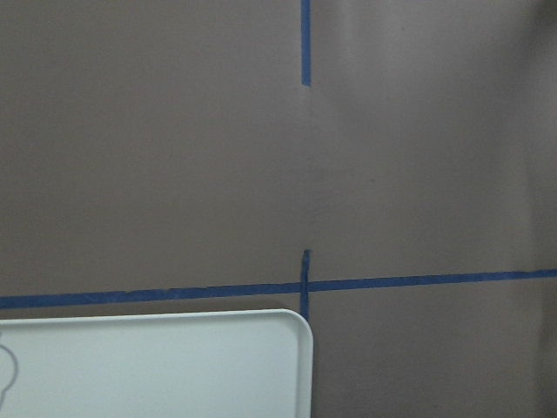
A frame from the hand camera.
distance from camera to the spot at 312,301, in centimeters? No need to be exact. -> 41 centimeters, roughly.
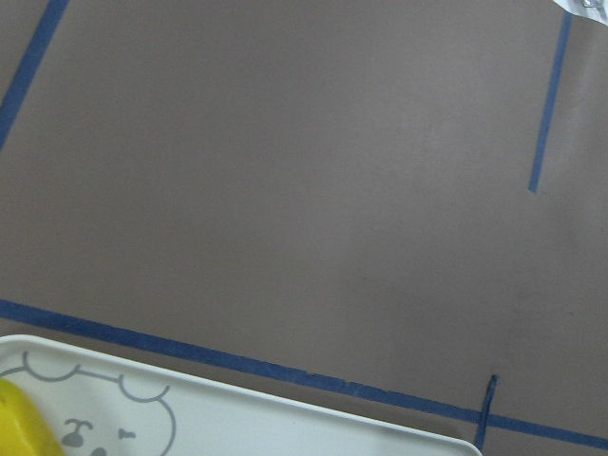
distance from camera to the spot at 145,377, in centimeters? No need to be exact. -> 28 centimeters, roughly.
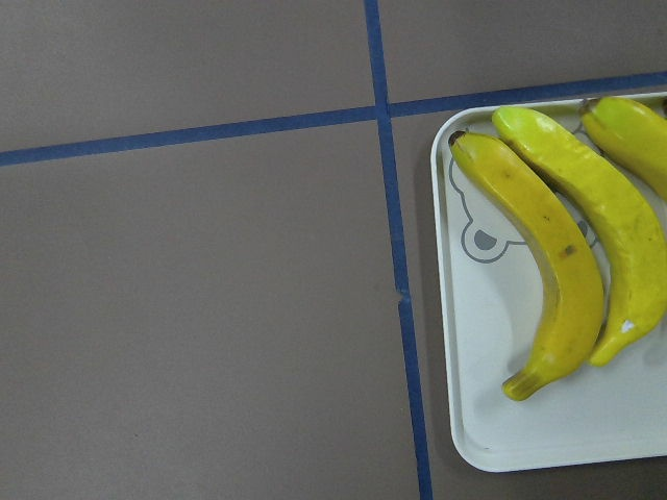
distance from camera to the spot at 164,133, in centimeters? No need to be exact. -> 35 centimeters, roughly.
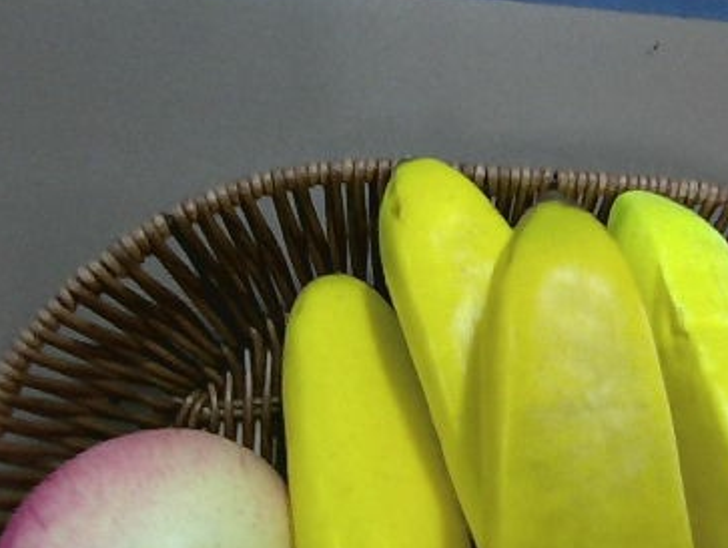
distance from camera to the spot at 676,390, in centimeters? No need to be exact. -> 20 centimeters, roughly.
